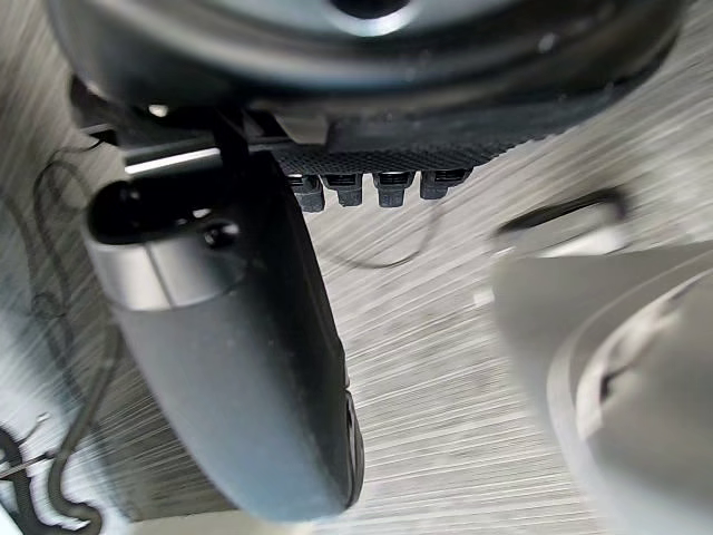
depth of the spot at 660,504 17.3 centimetres.
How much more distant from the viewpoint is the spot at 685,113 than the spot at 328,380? 38.2 centimetres.
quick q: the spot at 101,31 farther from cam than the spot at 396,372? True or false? False.
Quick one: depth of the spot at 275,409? 6.0 centimetres.
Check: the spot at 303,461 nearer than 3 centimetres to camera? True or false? False.
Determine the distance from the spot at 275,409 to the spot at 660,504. 22.8 centimetres.
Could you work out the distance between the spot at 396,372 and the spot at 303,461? 74.4 centimetres.
